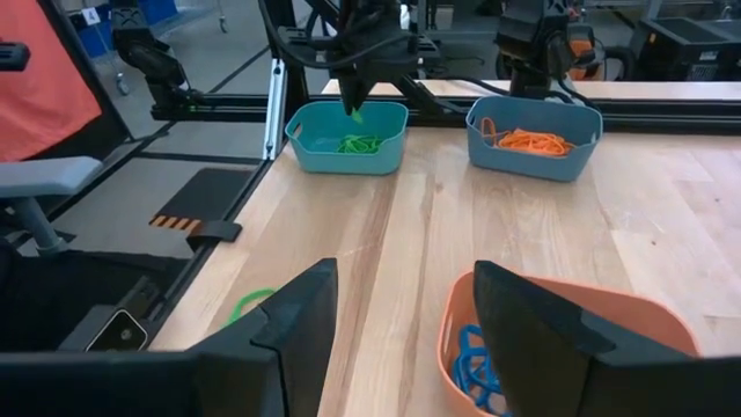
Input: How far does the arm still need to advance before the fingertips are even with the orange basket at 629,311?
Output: About 128 mm.
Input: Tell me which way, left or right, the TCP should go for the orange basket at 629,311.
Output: Right.
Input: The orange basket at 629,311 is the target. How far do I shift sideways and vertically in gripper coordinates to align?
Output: Right: 173 mm and down: 105 mm.
